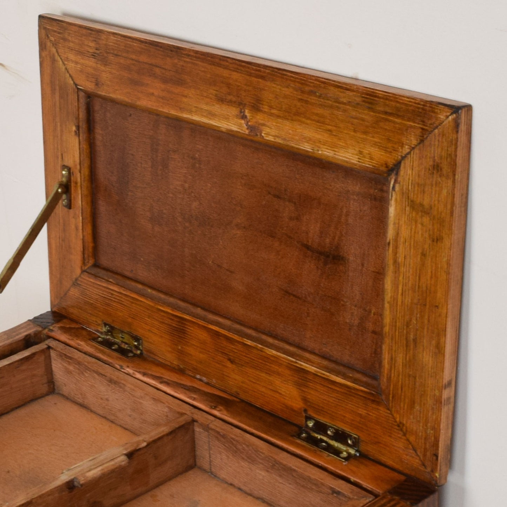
Query: What is the real-world size of the brass hinge at (329,438) at its longest?
A: 2.4 cm B: 9.2 cm C: 4.7 cm
Result: C
Query: Sanity check: how long is the open wooden lid really?
A: 20.4 cm B: 5.6 cm C: 10.7 cm D: 39.0 cm
Result: D
Query: Let me know the length of the oak lid frame.
A: 19.2 cm B: 39.5 cm
Result: B
Query: Next, the distance between the oak lid frame at (359,142) and the open wooden lid at (263,228).
A: 12.5 cm B: 25.8 cm
Result: A
